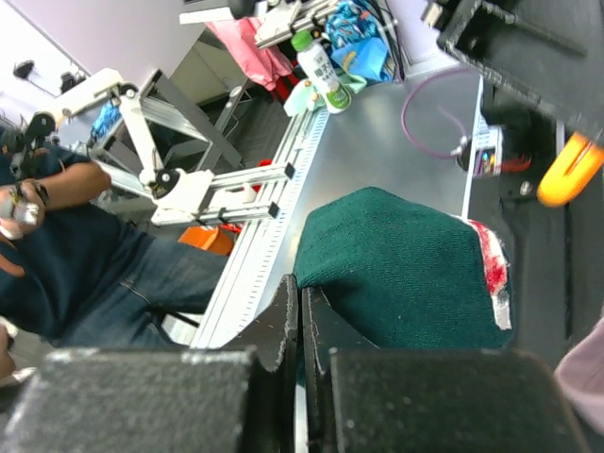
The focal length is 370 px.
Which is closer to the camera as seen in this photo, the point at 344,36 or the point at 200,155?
the point at 344,36

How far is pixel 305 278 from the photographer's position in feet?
0.435

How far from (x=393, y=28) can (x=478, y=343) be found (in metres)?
0.778

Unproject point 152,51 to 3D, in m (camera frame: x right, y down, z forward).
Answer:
(-0.873, -1.020, 2.084)

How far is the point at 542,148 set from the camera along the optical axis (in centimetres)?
52.0

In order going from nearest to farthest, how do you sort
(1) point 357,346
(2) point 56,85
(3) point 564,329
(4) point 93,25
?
(1) point 357,346
(3) point 564,329
(4) point 93,25
(2) point 56,85

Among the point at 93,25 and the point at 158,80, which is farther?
the point at 158,80

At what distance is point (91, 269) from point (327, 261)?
986mm

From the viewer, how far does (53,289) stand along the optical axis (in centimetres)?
89.0

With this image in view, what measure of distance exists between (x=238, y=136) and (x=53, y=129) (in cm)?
212.8

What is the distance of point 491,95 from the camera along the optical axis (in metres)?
0.474

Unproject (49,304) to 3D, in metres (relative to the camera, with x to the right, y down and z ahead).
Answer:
(-0.622, 0.179, 0.888)

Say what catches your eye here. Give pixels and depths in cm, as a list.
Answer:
- seated person (75,245): 92.0 cm

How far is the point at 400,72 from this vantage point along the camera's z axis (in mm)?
802

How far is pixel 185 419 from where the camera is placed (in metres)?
0.031

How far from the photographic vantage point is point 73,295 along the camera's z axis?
91.2 cm

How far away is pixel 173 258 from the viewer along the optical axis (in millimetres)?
1057

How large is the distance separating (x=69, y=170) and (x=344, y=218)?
98.7 centimetres
